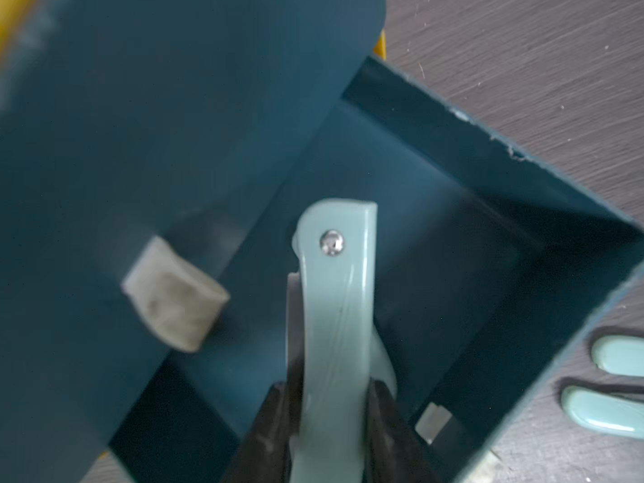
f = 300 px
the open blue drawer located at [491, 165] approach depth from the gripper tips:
6.0 centimetres.
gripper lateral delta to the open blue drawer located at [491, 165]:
Right: 7.0 centimetres.
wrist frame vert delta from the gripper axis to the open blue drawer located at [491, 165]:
Up: 5.4 centimetres.
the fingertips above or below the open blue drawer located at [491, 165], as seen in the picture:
Below.
